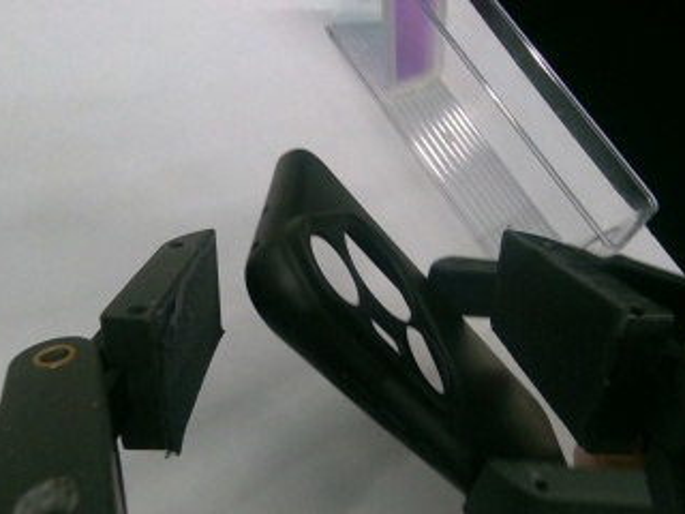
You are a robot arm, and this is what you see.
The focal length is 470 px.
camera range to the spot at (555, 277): 0.09 meters
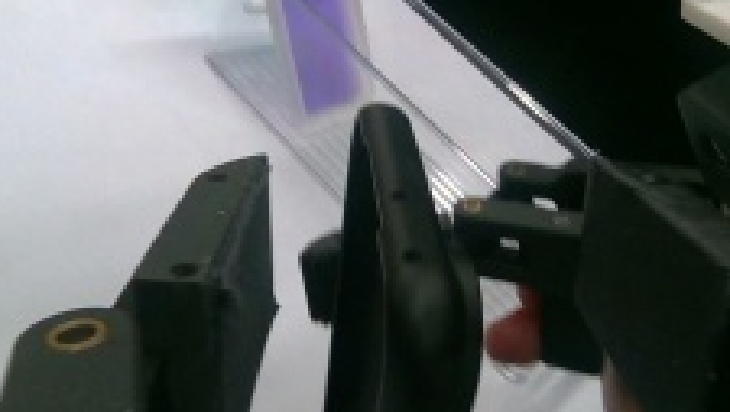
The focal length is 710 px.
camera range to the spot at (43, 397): 0.06 meters
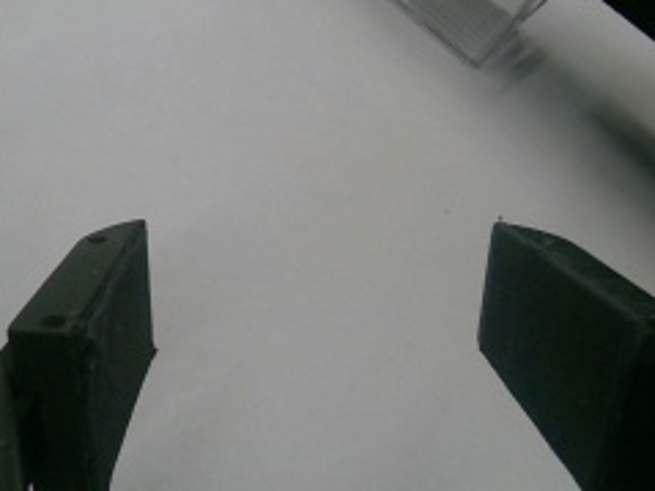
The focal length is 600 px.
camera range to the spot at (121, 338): 0.08 meters
